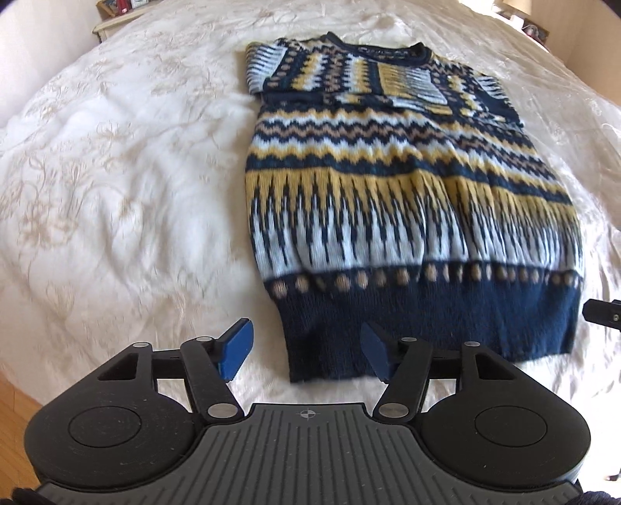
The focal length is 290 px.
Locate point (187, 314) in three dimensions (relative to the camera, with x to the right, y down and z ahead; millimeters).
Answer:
(-77, 35, 173)

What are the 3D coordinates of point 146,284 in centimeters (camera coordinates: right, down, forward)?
(-10.9, 1.6, 17.6)

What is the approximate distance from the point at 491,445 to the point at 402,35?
60.2 centimetres

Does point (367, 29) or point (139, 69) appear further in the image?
point (367, 29)

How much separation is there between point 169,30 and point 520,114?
65.5cm

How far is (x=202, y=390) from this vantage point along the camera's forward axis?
6.8 centimetres

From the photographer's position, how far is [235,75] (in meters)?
0.296

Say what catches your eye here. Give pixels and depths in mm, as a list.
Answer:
- cream floral bedspread (117,175): 197 mm

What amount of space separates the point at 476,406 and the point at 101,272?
226mm

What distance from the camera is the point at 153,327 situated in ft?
0.553

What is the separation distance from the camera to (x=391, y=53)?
1.158 ft

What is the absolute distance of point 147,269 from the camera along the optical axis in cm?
17.7

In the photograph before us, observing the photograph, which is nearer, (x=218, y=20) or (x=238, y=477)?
(x=238, y=477)

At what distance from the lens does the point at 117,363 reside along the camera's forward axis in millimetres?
75

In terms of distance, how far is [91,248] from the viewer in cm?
17.5

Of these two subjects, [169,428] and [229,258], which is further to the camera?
[229,258]

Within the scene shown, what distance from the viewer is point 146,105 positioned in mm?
258

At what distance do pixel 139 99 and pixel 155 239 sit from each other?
215 millimetres
